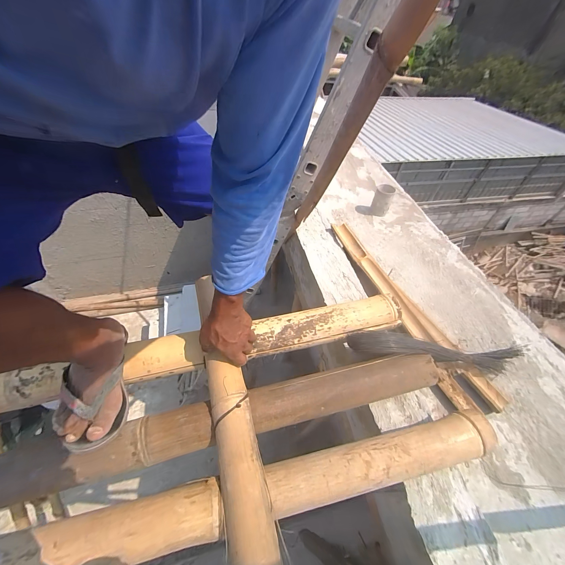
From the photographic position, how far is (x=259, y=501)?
14.53 inches

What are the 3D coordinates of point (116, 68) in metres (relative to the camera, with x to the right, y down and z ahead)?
(-0.104, -0.135, 0.162)

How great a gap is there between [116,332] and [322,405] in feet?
1.328

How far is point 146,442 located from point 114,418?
0.068m

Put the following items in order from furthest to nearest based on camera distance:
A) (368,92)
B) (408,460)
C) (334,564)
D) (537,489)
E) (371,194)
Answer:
(371,194) > (334,564) > (537,489) > (408,460) > (368,92)

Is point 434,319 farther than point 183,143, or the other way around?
point 434,319

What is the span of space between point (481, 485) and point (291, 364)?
6.368ft

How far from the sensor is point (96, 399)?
420 mm

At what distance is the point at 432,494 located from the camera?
0.464 m

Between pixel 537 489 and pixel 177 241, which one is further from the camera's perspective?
pixel 177 241

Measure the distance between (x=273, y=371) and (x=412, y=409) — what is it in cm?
193.3

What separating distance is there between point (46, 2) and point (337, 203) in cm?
107.5

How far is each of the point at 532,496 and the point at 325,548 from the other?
0.519 m

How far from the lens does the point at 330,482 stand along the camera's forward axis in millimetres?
403

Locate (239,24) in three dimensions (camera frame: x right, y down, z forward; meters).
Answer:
(-0.028, -0.166, 0.165)

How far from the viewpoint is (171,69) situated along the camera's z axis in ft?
0.582

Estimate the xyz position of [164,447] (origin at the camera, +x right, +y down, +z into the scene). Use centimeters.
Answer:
(-19.7, 27.5, 43.0)

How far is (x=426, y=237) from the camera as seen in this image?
1010 mm

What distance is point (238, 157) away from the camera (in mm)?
272

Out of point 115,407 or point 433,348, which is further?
point 433,348

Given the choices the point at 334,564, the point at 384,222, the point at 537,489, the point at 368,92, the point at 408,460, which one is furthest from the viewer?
the point at 384,222

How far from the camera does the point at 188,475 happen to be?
81.16 inches

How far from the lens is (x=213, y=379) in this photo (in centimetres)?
46.8
